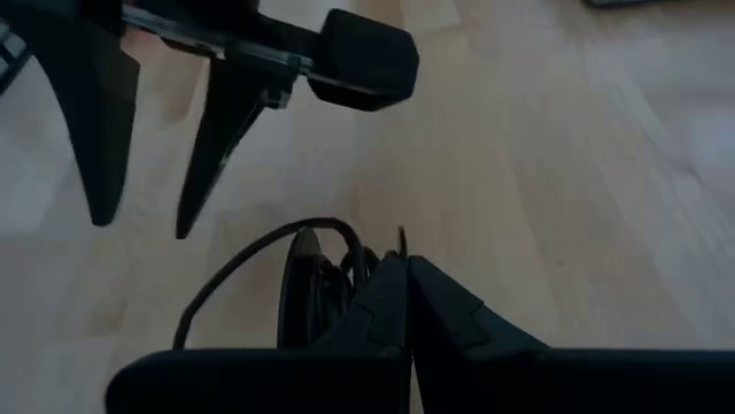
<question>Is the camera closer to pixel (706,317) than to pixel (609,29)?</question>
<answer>yes</answer>
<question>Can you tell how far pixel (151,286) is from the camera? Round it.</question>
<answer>8 in</answer>
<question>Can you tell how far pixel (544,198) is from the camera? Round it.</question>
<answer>8 in</answer>
